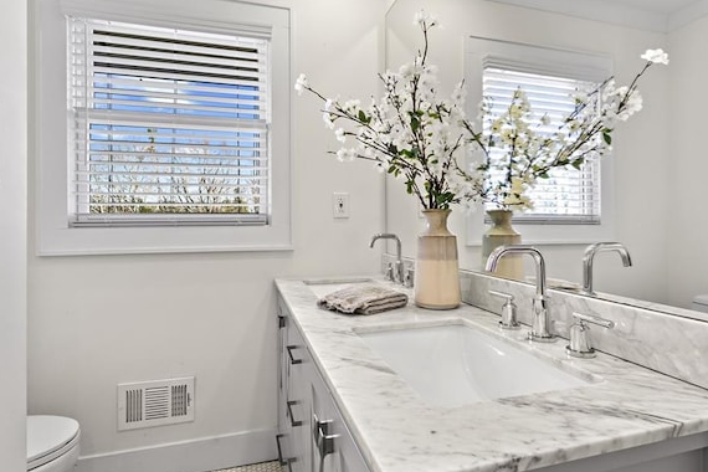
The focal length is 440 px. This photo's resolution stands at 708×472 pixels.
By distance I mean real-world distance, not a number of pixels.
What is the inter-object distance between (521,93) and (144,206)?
5.04ft

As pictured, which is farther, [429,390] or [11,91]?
[429,390]

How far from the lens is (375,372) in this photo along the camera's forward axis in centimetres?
86

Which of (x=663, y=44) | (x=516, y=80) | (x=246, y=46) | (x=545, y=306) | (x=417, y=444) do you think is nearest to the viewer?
(x=417, y=444)

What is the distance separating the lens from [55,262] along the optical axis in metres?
1.75

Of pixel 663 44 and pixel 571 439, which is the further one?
pixel 663 44

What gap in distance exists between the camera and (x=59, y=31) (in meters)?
1.72

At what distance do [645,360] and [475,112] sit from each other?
0.93 metres

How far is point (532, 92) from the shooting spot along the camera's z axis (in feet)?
4.10

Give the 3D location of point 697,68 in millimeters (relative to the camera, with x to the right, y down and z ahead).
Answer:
(640, -312, 806)

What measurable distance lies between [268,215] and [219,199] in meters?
0.23

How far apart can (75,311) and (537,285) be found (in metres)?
1.75

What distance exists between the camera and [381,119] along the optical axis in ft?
4.68

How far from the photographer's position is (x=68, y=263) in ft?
5.81

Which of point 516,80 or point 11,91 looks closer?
point 11,91

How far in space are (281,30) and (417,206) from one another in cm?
104

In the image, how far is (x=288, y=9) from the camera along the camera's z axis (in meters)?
2.01

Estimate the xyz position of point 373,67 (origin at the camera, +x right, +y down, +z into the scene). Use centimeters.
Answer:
(9, -83, 213)

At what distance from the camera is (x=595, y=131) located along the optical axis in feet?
3.50

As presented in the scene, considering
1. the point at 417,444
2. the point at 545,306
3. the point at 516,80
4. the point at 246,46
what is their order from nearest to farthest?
the point at 417,444 → the point at 545,306 → the point at 516,80 → the point at 246,46

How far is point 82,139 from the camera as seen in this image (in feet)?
5.83

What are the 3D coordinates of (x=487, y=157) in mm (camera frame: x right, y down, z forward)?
(444, -263, 1442)

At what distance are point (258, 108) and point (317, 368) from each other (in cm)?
140
